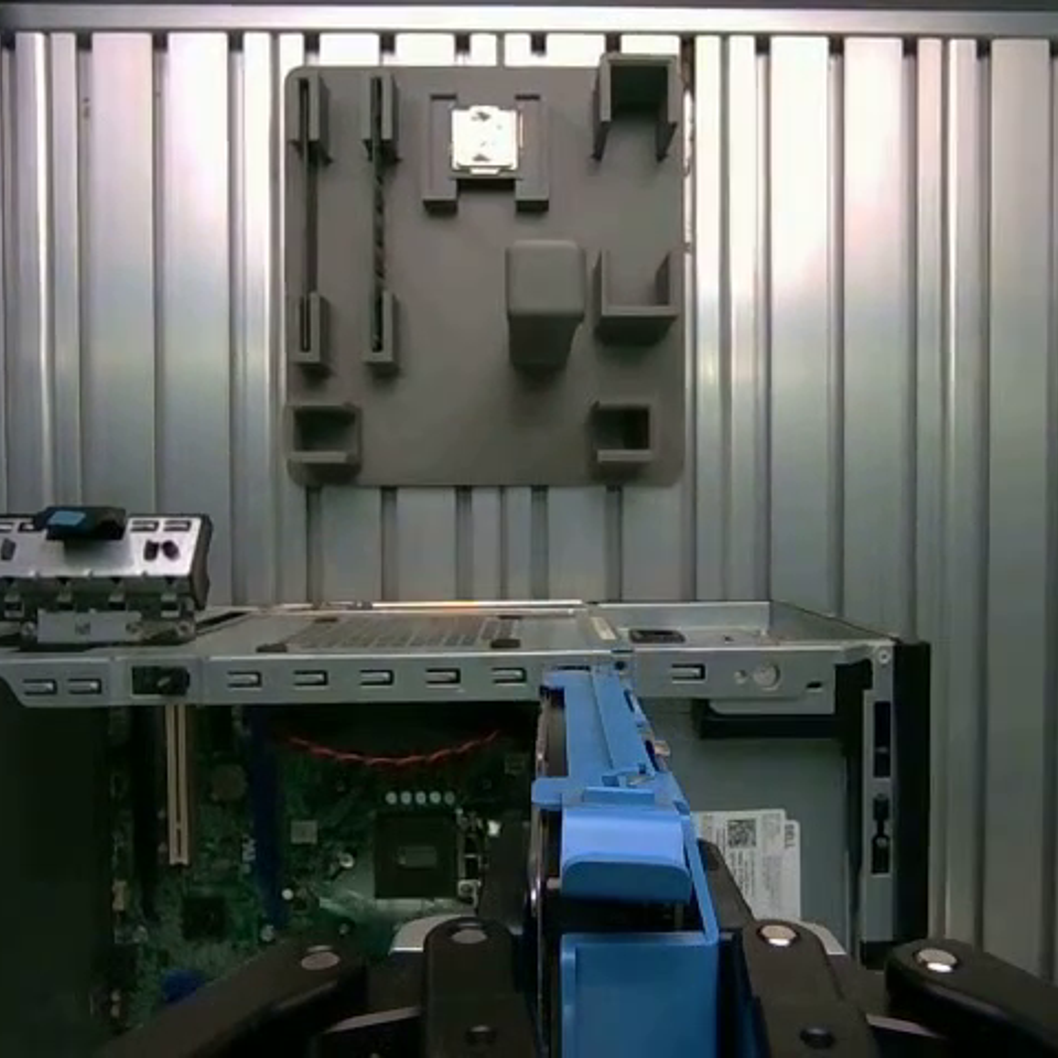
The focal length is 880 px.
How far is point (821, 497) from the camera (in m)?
0.467
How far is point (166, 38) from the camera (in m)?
0.455
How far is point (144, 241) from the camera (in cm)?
45.6
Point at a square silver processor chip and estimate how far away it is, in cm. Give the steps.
Position in the image: (483, 131)
Opposite edges: (452, 139), (519, 139)
Apparent size = 519 − 452 = 67 px
Real size ≈ 3.3 cm
Depth = focal length × real size ÷ apparent size = 880 × 3.3 ÷ 67 = 43.3 cm
